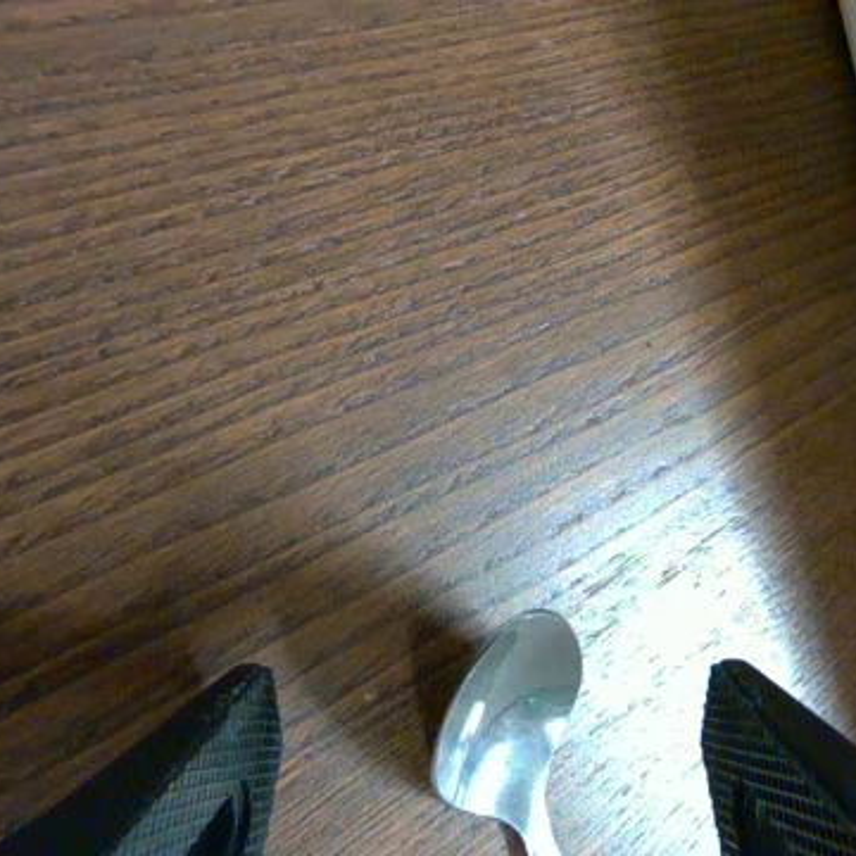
How far away from the fingertips is the shiny metal utensil? I need it in centimetres. Use a full sentence.
The shiny metal utensil lies roughly 2.4 centimetres from the fingertips.

